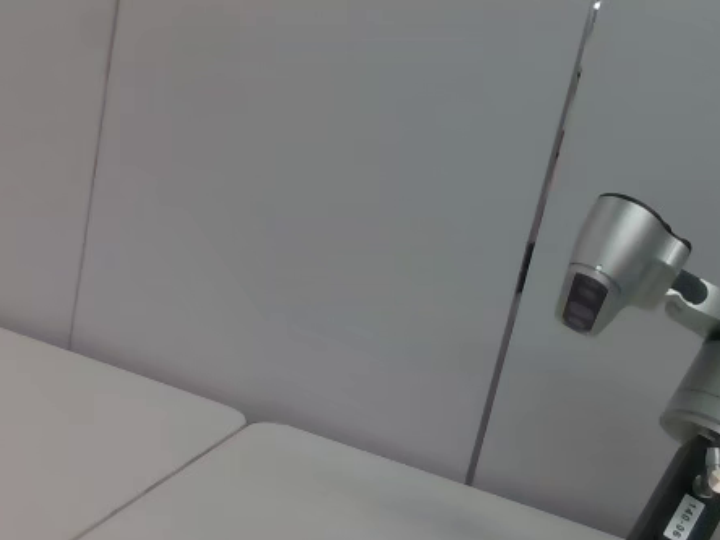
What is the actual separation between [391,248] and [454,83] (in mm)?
141

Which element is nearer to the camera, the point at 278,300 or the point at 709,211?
the point at 709,211

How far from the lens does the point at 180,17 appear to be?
0.831 metres

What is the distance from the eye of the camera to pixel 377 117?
795 mm

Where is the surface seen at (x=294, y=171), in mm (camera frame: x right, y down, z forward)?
(-54, -82, 822)

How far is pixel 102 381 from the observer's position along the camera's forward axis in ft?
2.799

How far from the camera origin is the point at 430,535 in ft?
2.287

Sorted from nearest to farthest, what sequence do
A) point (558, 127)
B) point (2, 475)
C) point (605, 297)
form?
point (605, 297), point (2, 475), point (558, 127)

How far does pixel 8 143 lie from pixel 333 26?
32.1 cm

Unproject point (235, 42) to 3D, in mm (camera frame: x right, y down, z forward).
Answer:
(-102, -186, 820)

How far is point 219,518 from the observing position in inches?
26.01

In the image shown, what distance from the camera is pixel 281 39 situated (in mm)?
808

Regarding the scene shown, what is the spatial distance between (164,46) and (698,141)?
1.430 ft

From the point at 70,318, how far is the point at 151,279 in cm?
9.5

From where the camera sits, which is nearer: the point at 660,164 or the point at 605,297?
the point at 605,297

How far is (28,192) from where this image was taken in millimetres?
901

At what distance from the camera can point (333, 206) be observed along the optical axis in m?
0.818

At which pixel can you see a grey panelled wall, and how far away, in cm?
[347,151], 80.7 cm
